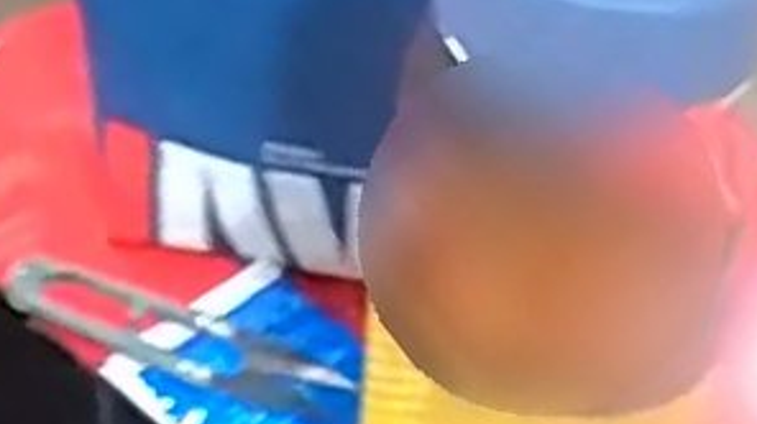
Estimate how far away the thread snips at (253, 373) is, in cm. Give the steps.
Opposite edges: (22, 262), (354, 395)
True span ≈ 10.7 cm
Span in the image = √((354 - 22)² + (395 - 262)²) = 358 px
Focal length ≈ 1580 px
Distance = focal length × true span / span in the image = 1580 × 10.7 / 358 = 47.2 cm
